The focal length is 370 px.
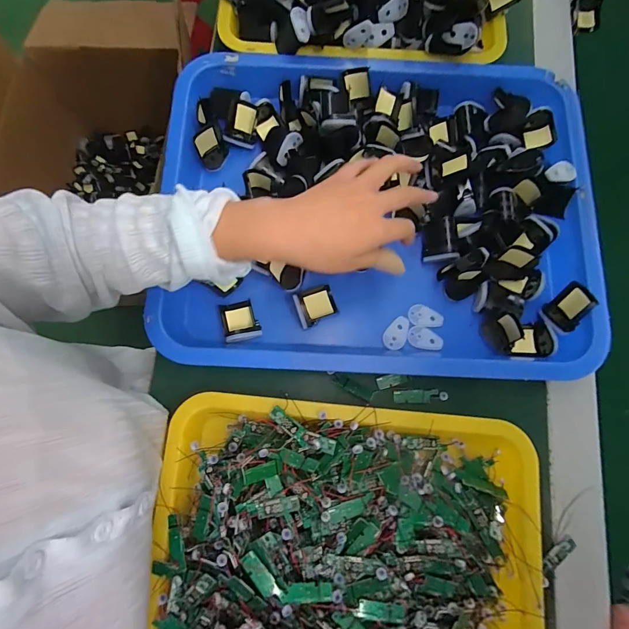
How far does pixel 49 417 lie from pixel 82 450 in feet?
0.09

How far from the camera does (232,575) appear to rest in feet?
0.96

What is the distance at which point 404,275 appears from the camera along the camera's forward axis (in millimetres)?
396

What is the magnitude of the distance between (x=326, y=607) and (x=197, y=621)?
4.05 inches

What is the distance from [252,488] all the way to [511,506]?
0.23 meters

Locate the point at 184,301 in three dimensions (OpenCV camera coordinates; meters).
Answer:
(-0.129, -0.013, 0.367)

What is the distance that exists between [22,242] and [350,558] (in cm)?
34.0

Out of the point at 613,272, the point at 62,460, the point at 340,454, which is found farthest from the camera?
the point at 613,272

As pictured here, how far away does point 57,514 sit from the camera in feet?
0.63

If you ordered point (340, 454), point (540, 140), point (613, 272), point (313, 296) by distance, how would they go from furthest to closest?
1. point (613, 272)
2. point (540, 140)
3. point (313, 296)
4. point (340, 454)

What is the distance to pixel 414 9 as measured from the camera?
0.41m

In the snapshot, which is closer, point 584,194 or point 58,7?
point 584,194

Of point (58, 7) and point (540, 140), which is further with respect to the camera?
point (58, 7)

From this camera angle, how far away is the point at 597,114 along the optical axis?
2.085 feet

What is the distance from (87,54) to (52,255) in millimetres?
931

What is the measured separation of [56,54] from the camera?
0.89 metres

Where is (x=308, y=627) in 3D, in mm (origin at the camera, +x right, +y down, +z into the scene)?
(-5, 243, 289)

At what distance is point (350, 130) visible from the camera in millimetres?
398

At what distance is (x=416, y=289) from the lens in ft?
1.30

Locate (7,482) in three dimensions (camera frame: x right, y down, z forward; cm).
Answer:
(-14.6, 8.0, 17.4)

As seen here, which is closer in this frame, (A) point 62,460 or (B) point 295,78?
(A) point 62,460

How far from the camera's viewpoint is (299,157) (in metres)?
0.39

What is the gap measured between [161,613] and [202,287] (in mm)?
282
